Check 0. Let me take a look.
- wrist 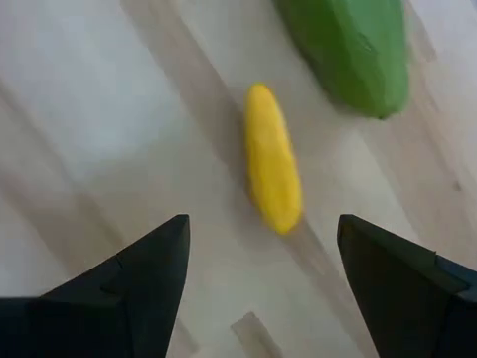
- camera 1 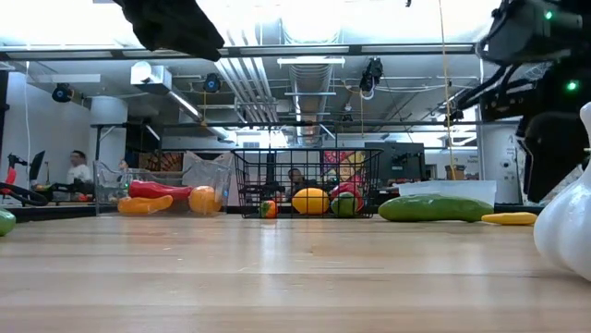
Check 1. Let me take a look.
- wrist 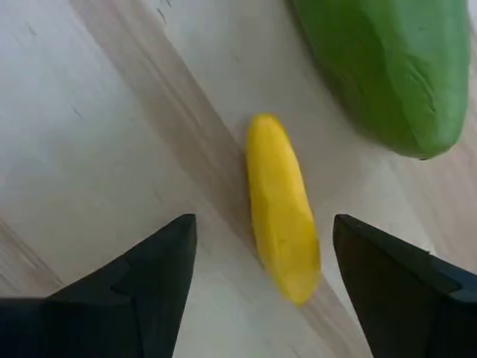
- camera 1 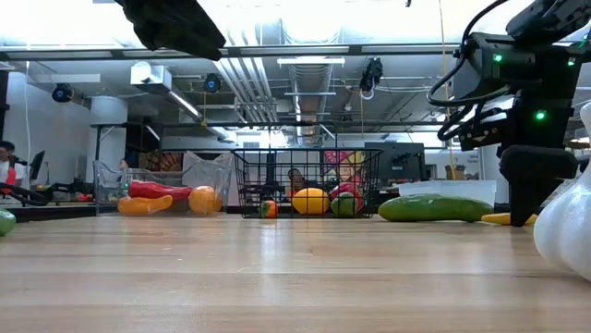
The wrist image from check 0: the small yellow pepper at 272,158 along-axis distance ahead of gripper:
0.031 meters
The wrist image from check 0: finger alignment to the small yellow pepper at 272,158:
right by 0.002 meters / up by 0.016 meters
